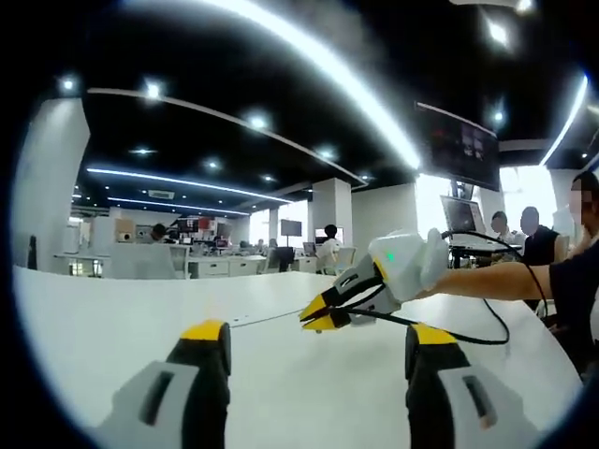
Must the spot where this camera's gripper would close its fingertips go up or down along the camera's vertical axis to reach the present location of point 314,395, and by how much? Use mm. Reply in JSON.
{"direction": "down", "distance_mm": 126}

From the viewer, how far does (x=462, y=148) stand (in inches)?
27.78

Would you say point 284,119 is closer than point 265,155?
Yes

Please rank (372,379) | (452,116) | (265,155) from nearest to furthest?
(372,379) < (452,116) < (265,155)

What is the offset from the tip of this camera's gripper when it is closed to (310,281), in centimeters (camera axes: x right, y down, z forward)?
(-1.4, 18.9, 79.4)

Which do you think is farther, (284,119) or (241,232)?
(241,232)

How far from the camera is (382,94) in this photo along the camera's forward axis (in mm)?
2038

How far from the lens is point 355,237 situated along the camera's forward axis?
5913 millimetres

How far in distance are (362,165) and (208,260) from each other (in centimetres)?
371.9

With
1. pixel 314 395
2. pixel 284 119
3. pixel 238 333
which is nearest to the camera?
pixel 314 395

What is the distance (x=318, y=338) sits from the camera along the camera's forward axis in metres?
0.31

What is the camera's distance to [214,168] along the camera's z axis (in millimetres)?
4234

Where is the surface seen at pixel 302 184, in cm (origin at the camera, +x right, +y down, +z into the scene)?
(-31.2, -129.6, 549.2)

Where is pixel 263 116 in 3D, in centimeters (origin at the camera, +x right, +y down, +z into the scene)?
(-79.2, -179.6, 267.2)

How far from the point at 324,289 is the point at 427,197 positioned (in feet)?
15.51

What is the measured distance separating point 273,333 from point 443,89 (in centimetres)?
301.7

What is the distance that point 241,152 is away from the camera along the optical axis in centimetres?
367.7

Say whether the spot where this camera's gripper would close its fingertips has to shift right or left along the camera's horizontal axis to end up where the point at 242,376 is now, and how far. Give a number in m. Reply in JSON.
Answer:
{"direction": "left", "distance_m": 0.084}

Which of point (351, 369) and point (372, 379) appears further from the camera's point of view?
point (351, 369)

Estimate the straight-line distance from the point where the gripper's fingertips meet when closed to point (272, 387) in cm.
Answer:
14.1

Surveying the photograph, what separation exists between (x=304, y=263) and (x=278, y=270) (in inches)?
26.95

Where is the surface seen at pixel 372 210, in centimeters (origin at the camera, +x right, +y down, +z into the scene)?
(169.7, -57.5, 559.1)

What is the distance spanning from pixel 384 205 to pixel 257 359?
219.87 inches

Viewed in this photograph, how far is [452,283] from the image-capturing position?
224mm

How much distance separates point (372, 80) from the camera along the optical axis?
1833 millimetres

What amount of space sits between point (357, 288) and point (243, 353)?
19.5cm

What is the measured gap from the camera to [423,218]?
4435 millimetres
